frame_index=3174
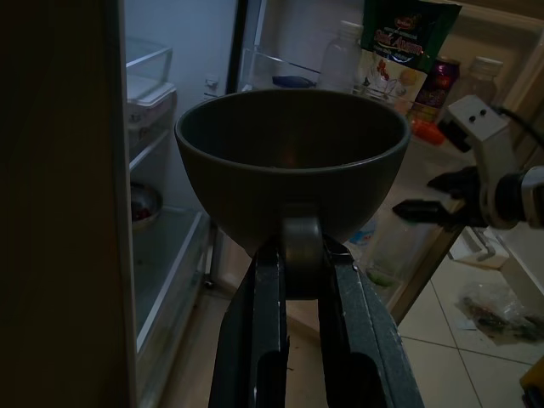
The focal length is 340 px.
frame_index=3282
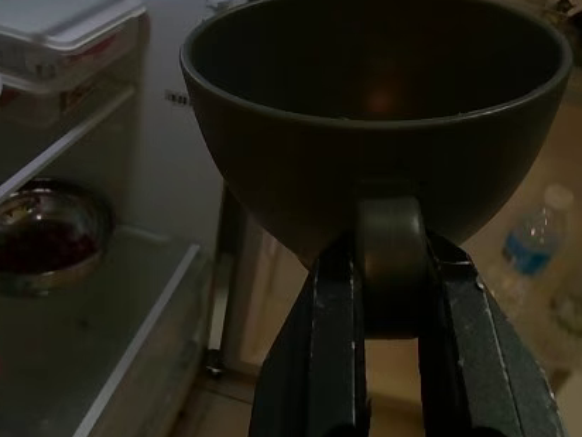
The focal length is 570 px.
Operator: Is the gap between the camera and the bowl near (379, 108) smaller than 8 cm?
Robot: No
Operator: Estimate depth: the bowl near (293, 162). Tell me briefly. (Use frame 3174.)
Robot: Somewhere near 19.5 cm.
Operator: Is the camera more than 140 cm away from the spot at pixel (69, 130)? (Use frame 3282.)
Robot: No
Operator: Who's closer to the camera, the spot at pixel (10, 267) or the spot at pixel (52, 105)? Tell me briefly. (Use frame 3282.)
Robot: The spot at pixel (52, 105), I think.
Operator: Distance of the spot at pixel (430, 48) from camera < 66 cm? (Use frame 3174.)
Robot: Yes
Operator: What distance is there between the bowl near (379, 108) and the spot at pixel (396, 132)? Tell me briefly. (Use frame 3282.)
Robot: Somewhere around 9.0 cm.
